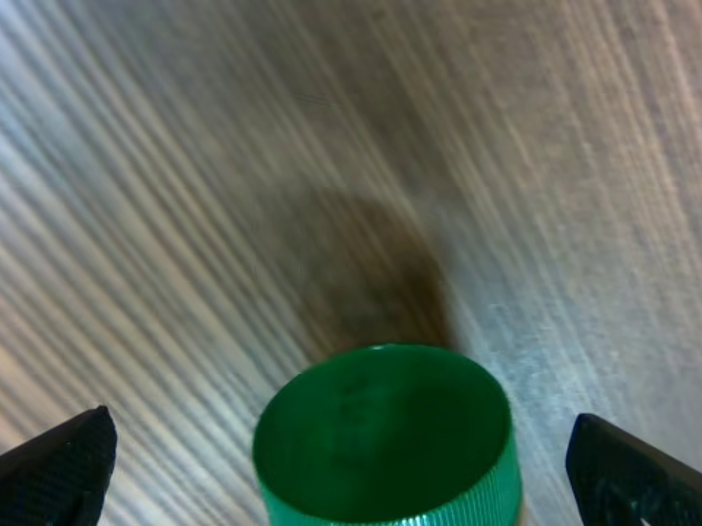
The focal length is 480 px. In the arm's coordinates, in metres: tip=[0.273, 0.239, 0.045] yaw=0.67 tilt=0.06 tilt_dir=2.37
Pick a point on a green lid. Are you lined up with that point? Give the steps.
Green lid: at (385, 431)
Where the gripper would land: (342, 309)
Error right in the picture: about 0.011 m
Error up in the picture: about -0.012 m
Picture right, in the arm's axes = (cos(yaw), sin(yaw)) = (cos(0.67), sin(0.67)) = (0.784, 0.621)
Picture up, in the arm's axes = (-sin(yaw), cos(yaw)) = (-0.621, 0.784)
Move = error right * picture right + error up * picture up = 0.011 * (0.784, 0.621) + (-0.012) * (-0.621, 0.784) = (0.016, -0.003) m
Target = tip + move = (0.273, 0.239) + (0.016, -0.003) = (0.289, 0.236) m
Distance to move = sqrt(0.016^2 + (-0.003)^2) = 0.016 m
Lined up (within 0.02 m)? 0.016 < 0.02, so yes
